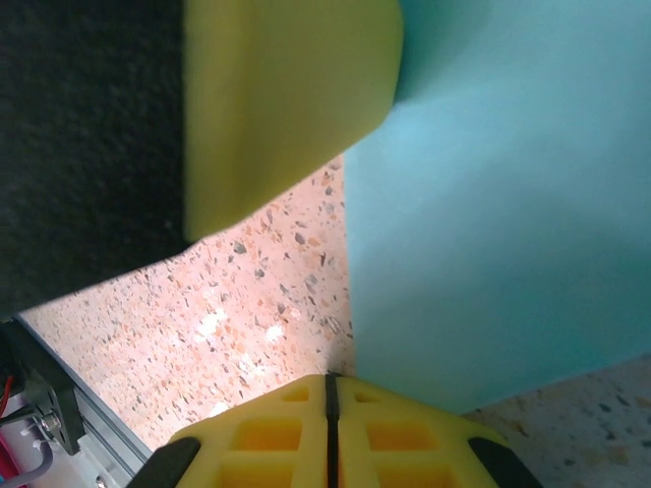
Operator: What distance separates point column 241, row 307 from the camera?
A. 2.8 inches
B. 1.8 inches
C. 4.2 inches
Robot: C. 4.2 inches
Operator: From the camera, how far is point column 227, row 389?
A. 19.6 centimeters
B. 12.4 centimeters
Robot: B. 12.4 centimeters
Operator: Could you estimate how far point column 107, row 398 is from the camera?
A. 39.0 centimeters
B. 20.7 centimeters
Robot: B. 20.7 centimeters
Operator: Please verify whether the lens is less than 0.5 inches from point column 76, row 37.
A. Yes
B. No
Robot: B. No
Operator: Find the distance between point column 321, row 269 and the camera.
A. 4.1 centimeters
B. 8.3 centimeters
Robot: B. 8.3 centimeters
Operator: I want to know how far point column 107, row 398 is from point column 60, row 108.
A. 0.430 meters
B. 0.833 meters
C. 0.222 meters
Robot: C. 0.222 meters
